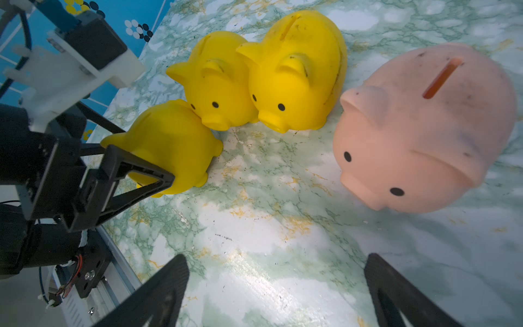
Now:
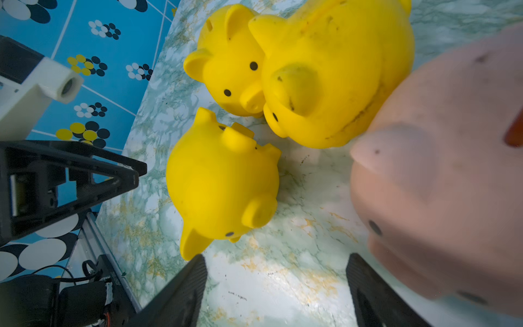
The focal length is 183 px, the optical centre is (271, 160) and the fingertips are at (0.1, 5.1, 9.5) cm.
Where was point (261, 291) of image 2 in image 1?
[246, 232]
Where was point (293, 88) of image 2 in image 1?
[303, 60]
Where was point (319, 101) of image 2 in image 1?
[314, 72]
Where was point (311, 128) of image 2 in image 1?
[312, 95]
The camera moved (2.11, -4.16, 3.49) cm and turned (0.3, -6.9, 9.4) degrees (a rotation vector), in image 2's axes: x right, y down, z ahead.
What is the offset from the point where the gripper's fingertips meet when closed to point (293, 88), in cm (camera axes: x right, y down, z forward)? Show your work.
In image 1: (303, 60)
Lens distortion: small, but non-square pixels can throw off triangulation
Depth ≈ 10.0 cm
Right of the camera ≈ 1.2 cm
Down from the camera ≈ -3.6 cm
From the fingertips = (right, down, depth) − fingertips = (1.2, -3.6, 10.0) − (0.1, 5.1, 9.5) = (1.1, -8.7, 0.5) cm
Would the fingertips close on that exact spot? no
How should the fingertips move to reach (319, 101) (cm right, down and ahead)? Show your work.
In image 1: (314, 72)
Lens distortion: small, but non-square pixels can throw off triangulation
Depth ≈ 11.6 cm
Right of the camera ≈ 3.0 cm
Down from the camera ≈ -3.5 cm
From the fingertips = (right, down, depth) − fingertips = (3.0, -3.5, 11.6) − (0.1, 5.1, 9.5) = (2.9, -8.6, 2.1) cm
Would the fingertips close on that exact spot? no
